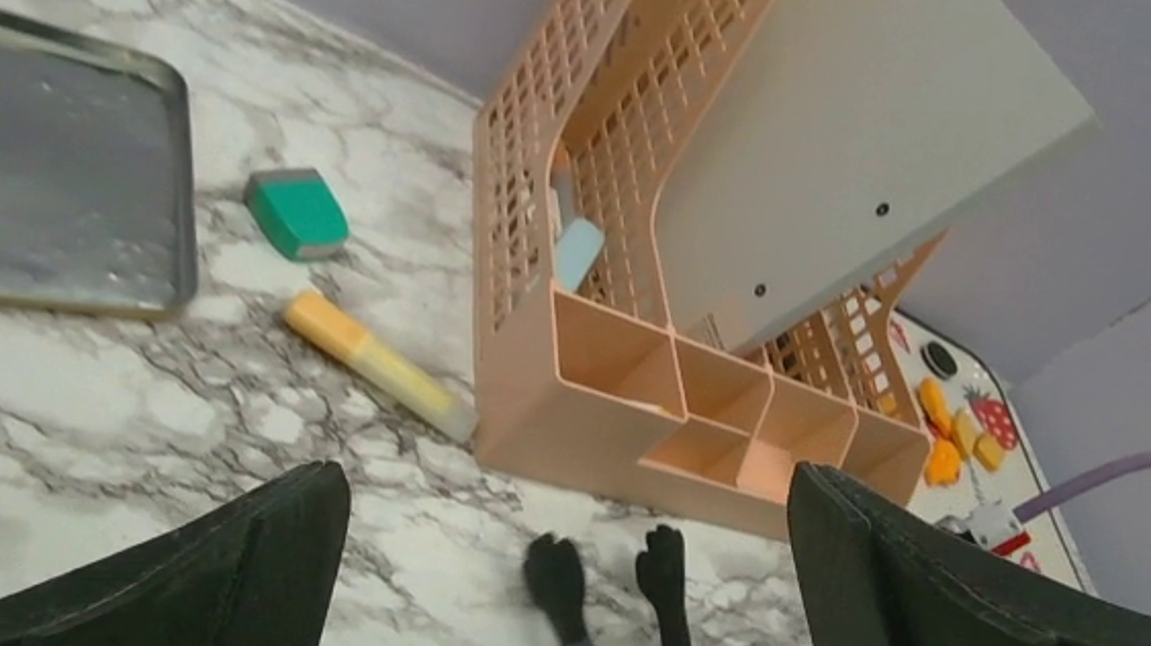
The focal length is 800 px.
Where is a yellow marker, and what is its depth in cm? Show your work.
Location: (315, 319)
Opposite edges: (293, 302), (472, 432)
Apparent span = √((472 − 293)² + (432 − 302)²) = 221 px
Real span ≈ 11.7 cm
Distance = focal length × real span ÷ apparent span = 800 × 11.7 ÷ 221 = 42.4 cm
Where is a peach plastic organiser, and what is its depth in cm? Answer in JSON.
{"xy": [597, 401], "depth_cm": 41.1}
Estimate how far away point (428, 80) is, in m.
0.633
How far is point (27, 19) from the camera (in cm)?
43.2
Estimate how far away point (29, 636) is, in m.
0.071
